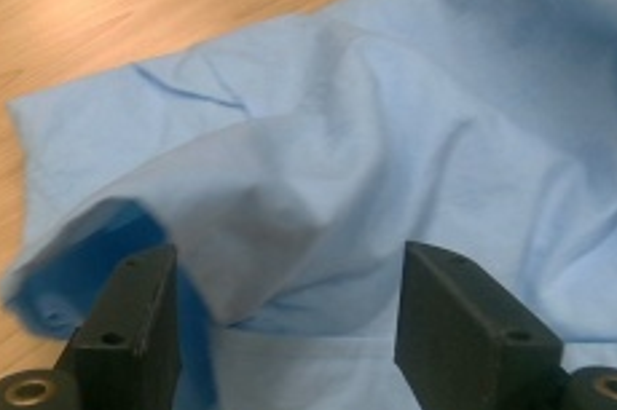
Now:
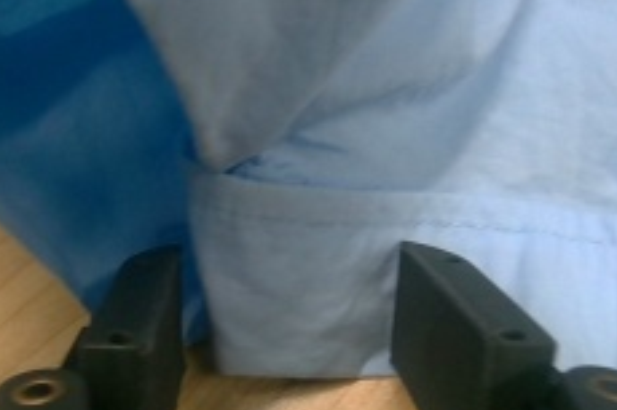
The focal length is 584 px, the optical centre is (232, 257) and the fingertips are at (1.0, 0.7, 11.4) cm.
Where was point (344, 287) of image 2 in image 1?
[307, 397]
